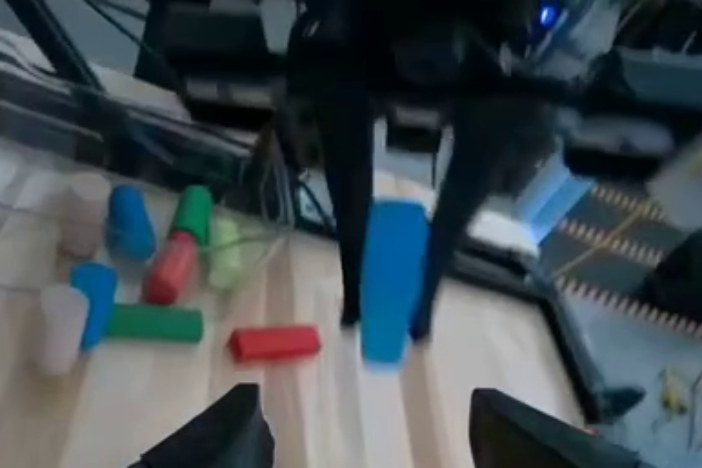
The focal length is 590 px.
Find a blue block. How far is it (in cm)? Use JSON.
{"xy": [91, 277], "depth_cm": 38.9}
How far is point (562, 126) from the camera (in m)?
0.192
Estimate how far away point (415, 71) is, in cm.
19.2
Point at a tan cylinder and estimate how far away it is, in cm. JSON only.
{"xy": [62, 299], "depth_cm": 36.9}
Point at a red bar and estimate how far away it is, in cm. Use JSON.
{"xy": [273, 343], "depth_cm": 48.4}
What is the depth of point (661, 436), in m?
2.254
